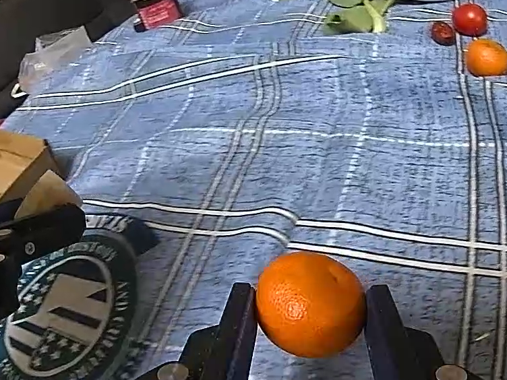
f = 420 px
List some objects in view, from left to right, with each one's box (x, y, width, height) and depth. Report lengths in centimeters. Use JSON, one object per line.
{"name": "clear plastic bag", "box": [18, 26, 74, 68], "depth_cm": 76.2}
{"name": "small dark red fruit", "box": [429, 21, 27, 25], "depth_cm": 31.6}
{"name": "red tomato", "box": [452, 3, 35, 34], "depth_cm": 31.5}

